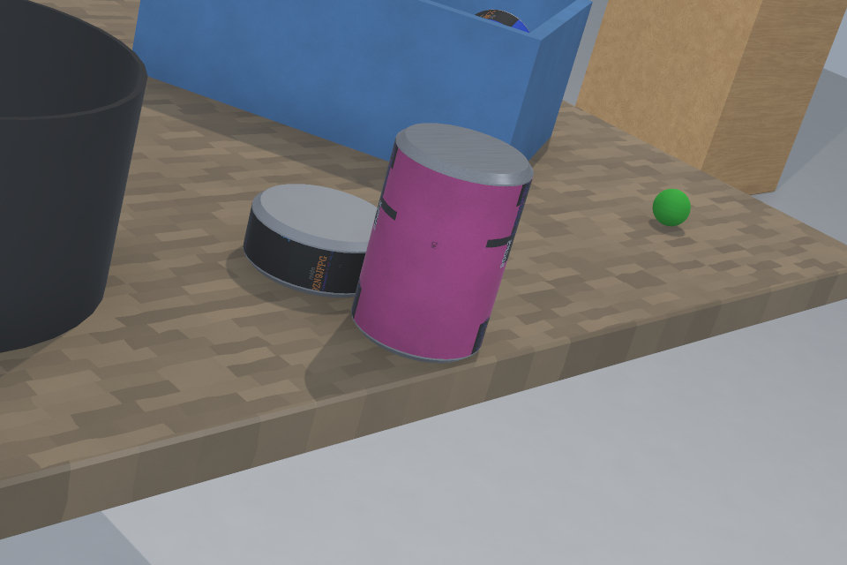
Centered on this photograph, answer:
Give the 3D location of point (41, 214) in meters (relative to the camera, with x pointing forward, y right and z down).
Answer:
(0.567, -0.167, -0.030)

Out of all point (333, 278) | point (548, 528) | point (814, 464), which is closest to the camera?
point (333, 278)

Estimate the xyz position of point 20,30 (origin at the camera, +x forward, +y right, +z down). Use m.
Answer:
(0.694, -0.215, -0.135)

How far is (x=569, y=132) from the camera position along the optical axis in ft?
3.752

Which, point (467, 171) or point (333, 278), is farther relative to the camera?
point (333, 278)

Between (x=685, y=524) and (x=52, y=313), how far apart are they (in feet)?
5.079

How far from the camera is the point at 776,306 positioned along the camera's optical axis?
93.7 cm

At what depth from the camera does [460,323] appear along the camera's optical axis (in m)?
0.677

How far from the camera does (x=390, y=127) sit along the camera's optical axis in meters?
0.946

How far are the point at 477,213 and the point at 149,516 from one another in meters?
1.154

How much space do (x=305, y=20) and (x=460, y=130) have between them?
0.941ft

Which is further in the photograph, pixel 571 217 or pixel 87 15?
pixel 87 15

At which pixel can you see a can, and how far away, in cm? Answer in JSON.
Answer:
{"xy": [440, 242], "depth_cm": 65.2}

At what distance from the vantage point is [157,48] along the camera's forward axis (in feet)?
3.220

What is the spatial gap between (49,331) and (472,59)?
41.0 centimetres

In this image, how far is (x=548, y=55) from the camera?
0.946m

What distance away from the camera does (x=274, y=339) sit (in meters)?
0.666

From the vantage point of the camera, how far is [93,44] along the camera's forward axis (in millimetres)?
679
